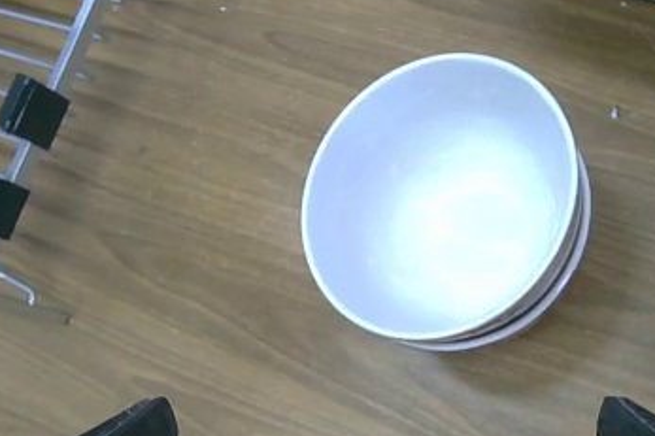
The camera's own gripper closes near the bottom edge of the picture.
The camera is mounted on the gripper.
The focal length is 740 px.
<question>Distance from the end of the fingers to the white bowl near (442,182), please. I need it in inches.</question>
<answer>Approx. 8.0in</answer>
